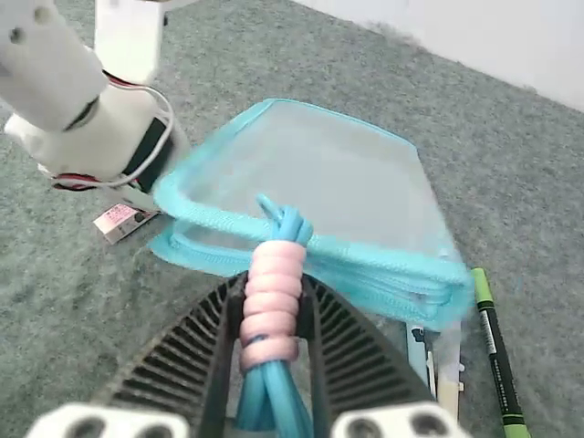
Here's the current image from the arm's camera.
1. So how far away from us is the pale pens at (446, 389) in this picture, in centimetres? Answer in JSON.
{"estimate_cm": 24.4}
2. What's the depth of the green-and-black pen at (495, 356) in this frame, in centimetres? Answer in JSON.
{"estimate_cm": 25.4}
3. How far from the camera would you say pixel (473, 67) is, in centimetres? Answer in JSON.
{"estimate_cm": 42.4}
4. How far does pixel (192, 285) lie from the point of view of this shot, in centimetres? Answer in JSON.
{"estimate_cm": 28.5}
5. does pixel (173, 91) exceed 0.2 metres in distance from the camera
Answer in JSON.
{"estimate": true}
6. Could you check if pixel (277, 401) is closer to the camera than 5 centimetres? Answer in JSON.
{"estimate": false}
